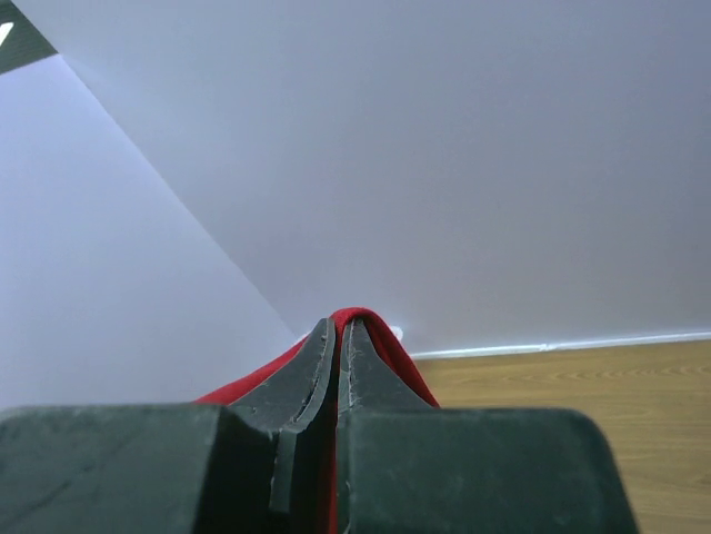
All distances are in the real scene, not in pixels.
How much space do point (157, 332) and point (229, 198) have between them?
322mm

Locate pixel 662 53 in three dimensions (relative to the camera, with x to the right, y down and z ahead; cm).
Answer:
(34.7, -24.6, 49.3)

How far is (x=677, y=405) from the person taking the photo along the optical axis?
63.7 cm

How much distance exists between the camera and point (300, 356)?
0.10 metres

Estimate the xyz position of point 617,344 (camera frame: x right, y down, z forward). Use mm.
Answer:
(461, 131, 773)

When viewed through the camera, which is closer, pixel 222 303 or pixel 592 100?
pixel 592 100

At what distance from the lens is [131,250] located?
0.92m

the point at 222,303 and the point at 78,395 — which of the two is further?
the point at 222,303

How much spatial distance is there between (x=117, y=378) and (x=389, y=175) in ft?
2.12

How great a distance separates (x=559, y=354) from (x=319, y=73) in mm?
649

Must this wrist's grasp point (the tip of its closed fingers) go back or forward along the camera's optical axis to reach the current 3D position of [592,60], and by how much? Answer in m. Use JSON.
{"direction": "forward", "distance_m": 0.374}

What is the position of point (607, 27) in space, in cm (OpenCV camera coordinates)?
(28.5, -27.8, 49.6)

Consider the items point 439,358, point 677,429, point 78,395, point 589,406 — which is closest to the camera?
point 677,429

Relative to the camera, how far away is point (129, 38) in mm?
760

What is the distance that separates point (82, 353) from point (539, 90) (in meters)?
0.87

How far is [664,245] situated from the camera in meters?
0.64

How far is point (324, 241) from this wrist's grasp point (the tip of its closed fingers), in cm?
77.5

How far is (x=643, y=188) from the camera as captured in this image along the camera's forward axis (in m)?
0.60

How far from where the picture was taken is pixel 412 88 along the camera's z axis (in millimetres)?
631

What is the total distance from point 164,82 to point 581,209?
0.75m

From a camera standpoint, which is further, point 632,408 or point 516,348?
point 516,348

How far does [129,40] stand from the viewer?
0.76 m

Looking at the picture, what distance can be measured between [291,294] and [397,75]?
613 mm

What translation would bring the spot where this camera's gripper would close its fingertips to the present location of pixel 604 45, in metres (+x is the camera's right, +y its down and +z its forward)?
(0.295, -0.283, 0.359)

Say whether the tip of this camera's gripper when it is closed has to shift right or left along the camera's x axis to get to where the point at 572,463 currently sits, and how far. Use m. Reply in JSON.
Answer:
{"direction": "right", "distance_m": 0.020}

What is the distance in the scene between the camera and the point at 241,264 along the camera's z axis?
3.563ft

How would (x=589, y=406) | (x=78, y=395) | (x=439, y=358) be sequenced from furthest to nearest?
(x=439, y=358) > (x=78, y=395) > (x=589, y=406)
